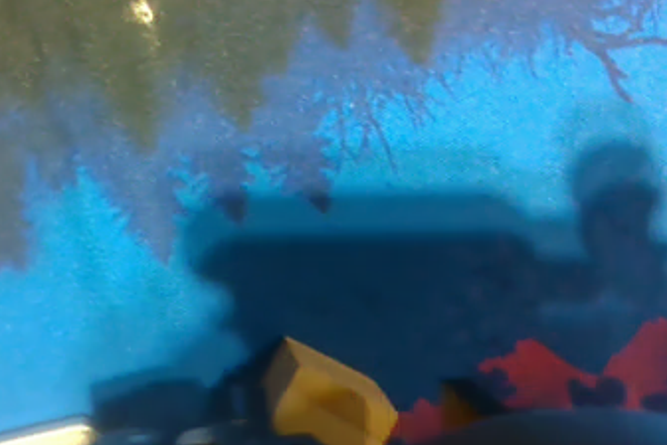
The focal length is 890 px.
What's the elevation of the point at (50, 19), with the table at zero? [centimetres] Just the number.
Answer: 0.0
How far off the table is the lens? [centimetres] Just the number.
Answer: 25.7
